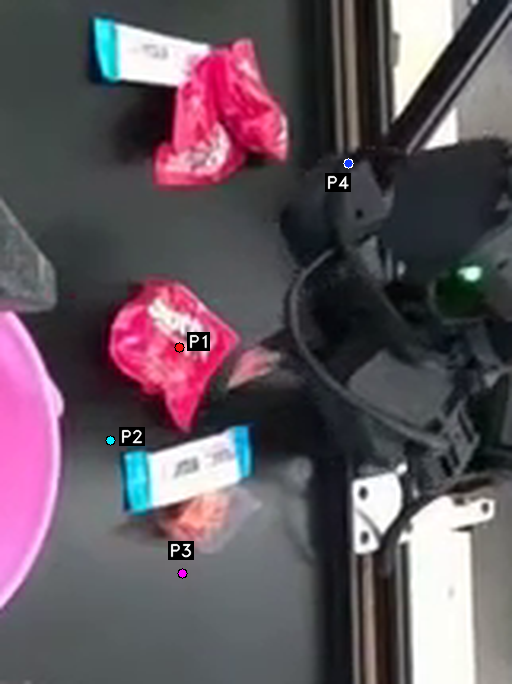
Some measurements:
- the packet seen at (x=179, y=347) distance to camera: 583 millimetres
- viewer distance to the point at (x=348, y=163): 509 millimetres
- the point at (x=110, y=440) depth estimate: 561 millimetres
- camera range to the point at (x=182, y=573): 598 millimetres
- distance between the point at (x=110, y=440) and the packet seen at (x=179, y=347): 66 millimetres
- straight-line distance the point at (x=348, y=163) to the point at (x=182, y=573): 254 millimetres
